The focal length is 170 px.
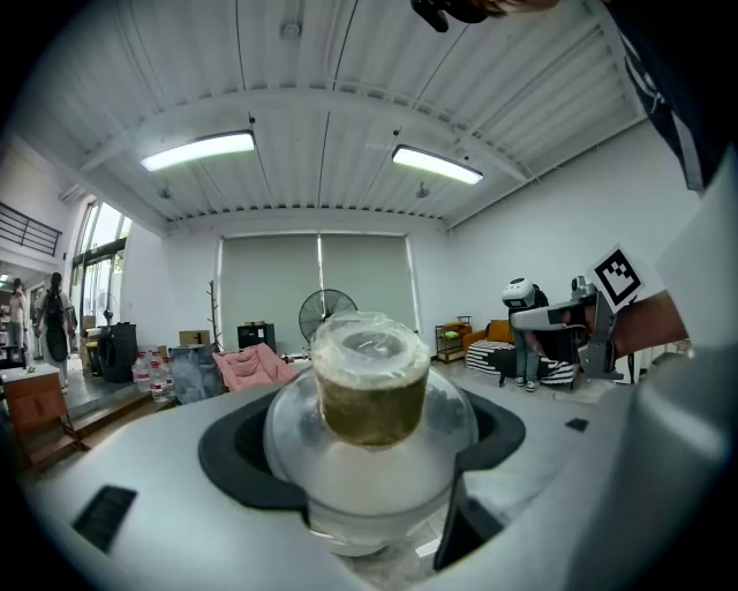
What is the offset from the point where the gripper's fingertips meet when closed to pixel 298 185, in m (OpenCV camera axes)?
(-1.014, -1.636, 2.053)

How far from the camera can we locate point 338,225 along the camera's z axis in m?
2.985

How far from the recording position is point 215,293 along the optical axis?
2.313 metres

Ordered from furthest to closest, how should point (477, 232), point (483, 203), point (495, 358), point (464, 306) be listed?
point (464, 306) → point (477, 232) → point (483, 203) → point (495, 358)

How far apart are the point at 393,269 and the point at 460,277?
151.5cm

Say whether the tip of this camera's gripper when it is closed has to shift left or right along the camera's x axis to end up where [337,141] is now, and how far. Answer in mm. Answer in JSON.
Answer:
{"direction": "left", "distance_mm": 346}

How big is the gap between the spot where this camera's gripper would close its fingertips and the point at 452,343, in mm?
3725

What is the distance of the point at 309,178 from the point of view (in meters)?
2.066

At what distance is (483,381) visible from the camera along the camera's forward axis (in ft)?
6.647

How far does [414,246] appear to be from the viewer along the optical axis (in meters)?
3.417

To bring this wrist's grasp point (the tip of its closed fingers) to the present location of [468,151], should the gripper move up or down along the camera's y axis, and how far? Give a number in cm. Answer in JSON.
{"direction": "up", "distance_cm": 187.4}

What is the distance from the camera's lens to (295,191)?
89.60 inches

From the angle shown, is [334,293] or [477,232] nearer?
[334,293]

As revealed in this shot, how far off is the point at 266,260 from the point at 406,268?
264.1 centimetres

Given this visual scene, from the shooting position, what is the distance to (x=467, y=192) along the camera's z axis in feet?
8.408

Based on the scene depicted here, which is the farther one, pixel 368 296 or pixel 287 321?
pixel 368 296

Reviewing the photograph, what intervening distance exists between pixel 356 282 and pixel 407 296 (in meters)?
1.054

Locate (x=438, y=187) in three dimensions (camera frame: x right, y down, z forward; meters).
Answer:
(1.146, -1.760, 2.467)

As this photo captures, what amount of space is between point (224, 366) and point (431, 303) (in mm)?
3342

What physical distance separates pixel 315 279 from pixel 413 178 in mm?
2267

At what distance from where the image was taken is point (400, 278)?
342.1 centimetres

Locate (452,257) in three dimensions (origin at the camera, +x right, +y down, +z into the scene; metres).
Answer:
(1.898, -0.848, 3.668)

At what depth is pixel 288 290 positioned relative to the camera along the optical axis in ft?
9.247

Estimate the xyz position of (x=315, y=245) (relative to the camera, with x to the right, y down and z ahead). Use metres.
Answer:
(-0.961, -0.915, 3.033)

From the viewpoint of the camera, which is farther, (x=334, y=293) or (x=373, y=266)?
(x=373, y=266)

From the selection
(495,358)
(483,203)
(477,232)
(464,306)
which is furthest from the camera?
(464,306)

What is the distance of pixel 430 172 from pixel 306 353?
133.50 inches
